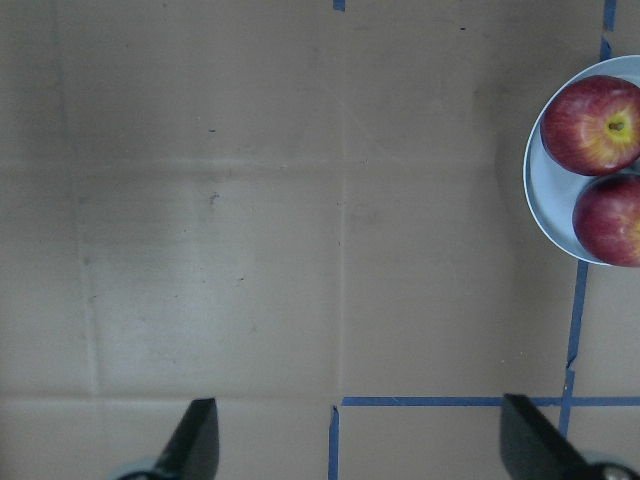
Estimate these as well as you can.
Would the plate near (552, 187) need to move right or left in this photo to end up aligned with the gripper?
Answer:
left
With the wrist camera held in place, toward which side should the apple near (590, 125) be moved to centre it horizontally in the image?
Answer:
left
